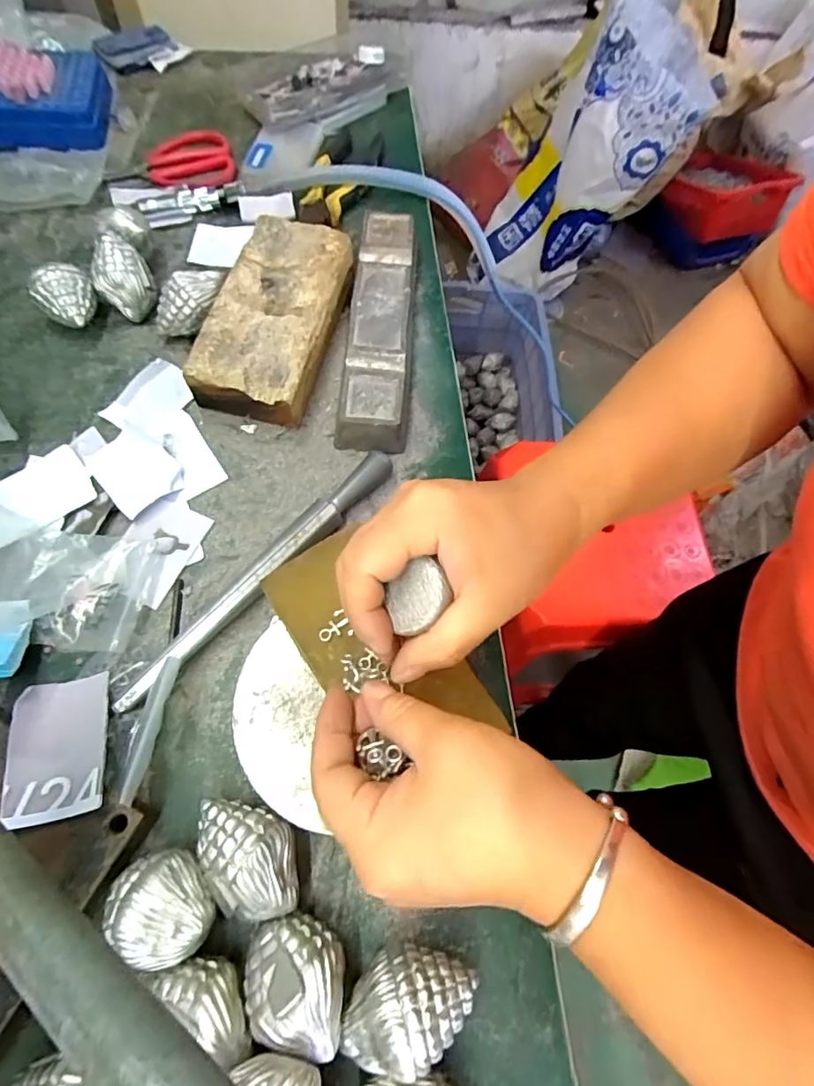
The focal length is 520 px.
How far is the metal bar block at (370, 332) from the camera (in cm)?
46.3
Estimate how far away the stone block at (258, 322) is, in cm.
45.0
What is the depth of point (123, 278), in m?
0.442
